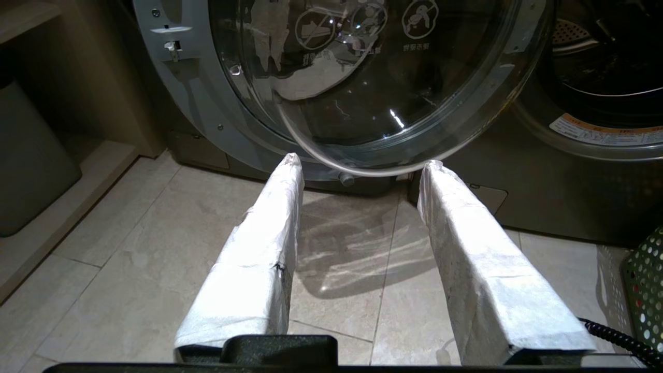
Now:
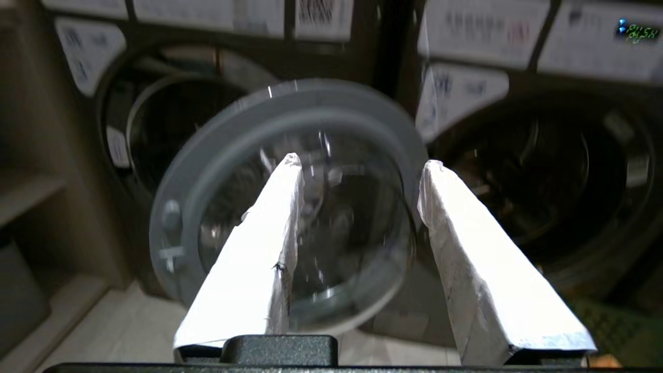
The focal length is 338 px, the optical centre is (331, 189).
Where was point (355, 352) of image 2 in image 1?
[410, 230]
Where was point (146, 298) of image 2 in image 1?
[178, 167]
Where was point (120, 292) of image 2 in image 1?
[151, 160]
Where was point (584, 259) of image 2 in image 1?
out of view
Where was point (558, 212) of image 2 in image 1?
out of view
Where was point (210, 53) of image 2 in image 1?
out of view
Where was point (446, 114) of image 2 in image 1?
out of view
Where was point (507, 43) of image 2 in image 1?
out of view
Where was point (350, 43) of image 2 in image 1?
out of view
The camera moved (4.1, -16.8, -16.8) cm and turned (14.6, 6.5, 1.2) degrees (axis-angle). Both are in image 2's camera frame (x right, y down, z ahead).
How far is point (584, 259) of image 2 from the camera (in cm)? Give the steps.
Same point in image 1: out of view, so can't triangulate
Estimated depth ≈ 82.9 cm
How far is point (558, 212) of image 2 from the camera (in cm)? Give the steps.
Same point in image 1: out of view, so can't triangulate
Estimated depth ≈ 75.1 cm
